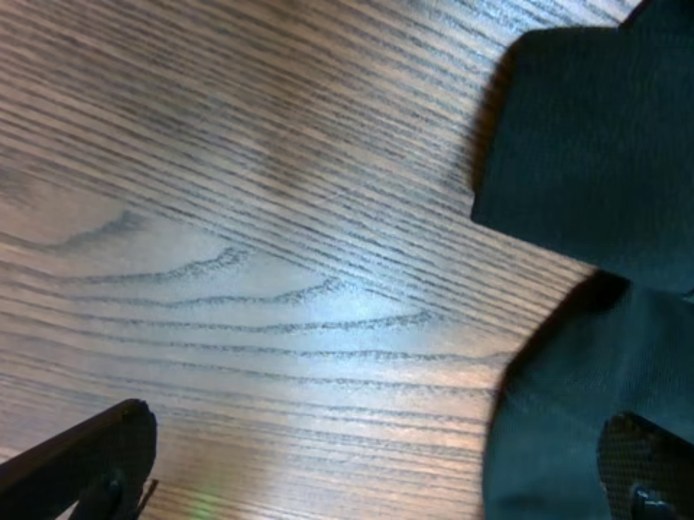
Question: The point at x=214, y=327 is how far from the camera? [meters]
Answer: About 0.158 meters

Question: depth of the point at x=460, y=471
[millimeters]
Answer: About 191 millimeters

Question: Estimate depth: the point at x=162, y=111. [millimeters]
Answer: About 124 millimeters

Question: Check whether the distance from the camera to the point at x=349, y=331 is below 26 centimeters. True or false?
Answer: True

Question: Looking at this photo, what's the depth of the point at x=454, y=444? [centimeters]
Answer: About 18.3 centimeters

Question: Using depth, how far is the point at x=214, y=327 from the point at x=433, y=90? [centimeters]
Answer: About 10.1 centimeters

